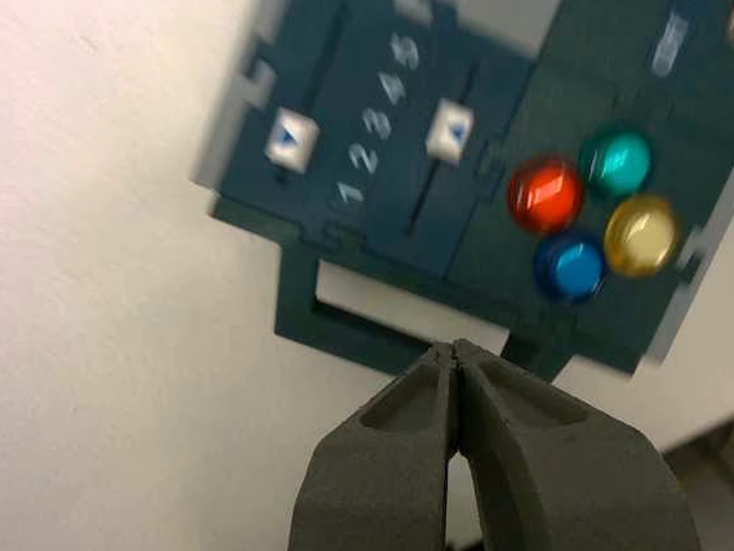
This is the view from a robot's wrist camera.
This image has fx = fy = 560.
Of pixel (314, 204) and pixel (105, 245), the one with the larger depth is pixel (105, 245).
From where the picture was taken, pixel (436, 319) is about 30.4cm away.
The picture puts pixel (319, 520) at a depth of 7.1cm.
